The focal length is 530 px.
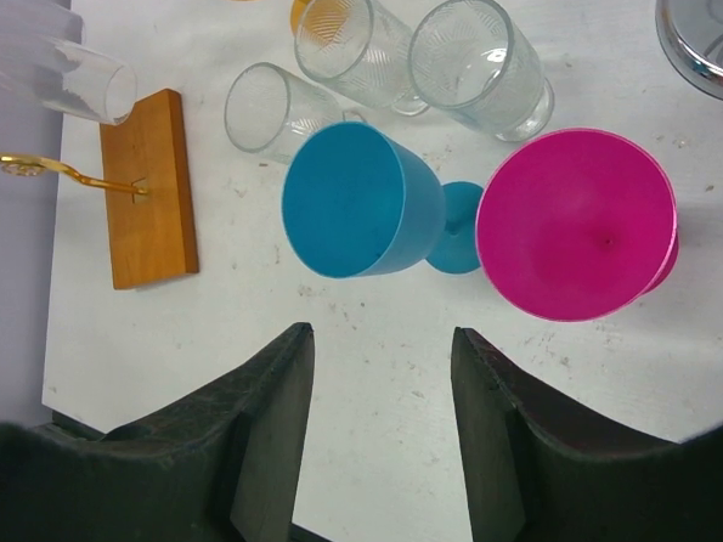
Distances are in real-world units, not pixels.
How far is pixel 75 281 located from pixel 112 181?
0.169 m

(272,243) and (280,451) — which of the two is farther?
(272,243)

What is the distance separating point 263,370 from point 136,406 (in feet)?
2.043

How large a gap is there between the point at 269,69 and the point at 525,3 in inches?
7.99

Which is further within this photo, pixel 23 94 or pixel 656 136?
pixel 23 94

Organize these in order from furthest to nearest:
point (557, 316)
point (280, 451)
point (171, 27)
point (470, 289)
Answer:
point (171, 27)
point (470, 289)
point (557, 316)
point (280, 451)

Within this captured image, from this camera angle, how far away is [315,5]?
364mm

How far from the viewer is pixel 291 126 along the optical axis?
0.381 meters

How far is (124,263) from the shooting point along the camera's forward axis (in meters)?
0.639

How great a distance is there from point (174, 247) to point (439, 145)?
32.0 cm

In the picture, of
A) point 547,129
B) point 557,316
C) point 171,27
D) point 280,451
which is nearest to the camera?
point 280,451

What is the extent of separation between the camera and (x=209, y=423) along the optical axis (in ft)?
0.259

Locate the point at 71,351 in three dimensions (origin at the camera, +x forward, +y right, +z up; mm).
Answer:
(740, -396, -110)

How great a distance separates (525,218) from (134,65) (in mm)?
607

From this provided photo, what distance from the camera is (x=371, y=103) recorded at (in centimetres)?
40.8

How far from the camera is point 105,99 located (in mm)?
481

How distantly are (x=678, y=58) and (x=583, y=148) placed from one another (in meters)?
0.181

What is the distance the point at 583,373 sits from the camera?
0.369 meters

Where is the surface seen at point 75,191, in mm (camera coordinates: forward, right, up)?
(739, -390, 109)

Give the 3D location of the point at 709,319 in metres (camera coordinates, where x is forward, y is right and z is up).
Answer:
(0.326, 0.225, -0.031)

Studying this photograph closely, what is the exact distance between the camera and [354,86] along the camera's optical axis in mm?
369

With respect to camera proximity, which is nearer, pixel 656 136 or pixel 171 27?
pixel 656 136

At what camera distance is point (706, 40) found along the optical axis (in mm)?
317
